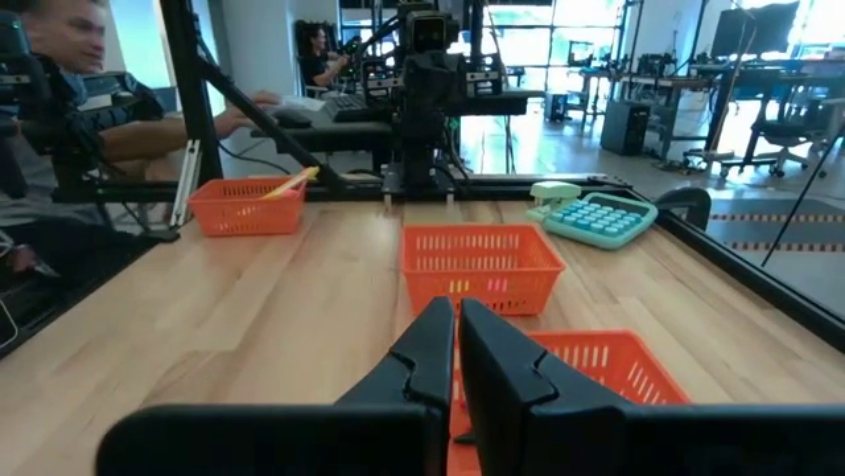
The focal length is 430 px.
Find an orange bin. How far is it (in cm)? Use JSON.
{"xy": [233, 212], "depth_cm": 59.1}
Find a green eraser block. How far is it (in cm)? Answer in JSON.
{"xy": [547, 191], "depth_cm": 65.5}
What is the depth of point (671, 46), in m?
3.939
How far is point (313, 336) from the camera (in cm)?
38.9
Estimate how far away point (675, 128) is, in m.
4.072
